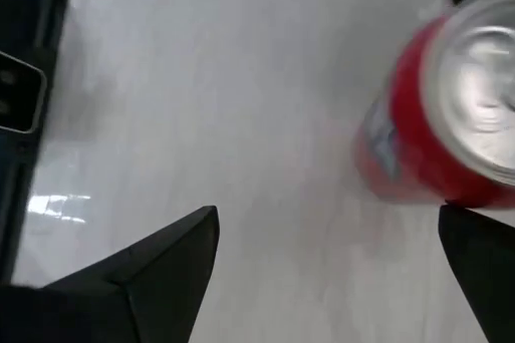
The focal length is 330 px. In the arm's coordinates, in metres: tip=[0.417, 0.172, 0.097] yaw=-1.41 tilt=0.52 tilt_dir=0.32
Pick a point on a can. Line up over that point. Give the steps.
Can: pixel (491, 127)
Spot straight below the gripper: (330, 225)
Gap right in the picture ≈ 0.039 m
Gap up in the picture ≈ 0.024 m
Picture right, in the arm's axes = (cos(yaw), sin(yaw)) = (cos(-1.41), sin(-1.41)) = (0.160, -0.987)
Picture up, in the arm's axes = (-sin(yaw), cos(yaw)) = (0.987, 0.160)
Move = gap right × picture right + gap up × picture up = 0.039 × (0.160, -0.987) + 0.024 × (0.987, 0.160) = (0.030, -0.035) m
New position = tip + move = (0.417, 0.172) + (0.030, -0.035) = (0.447, 0.137) m
Distance to move = √(0.030² + (-0.035)²) = 0.046 m
Already lined up (within 0.02 m)? 0.046 ≥ 0.02, so no
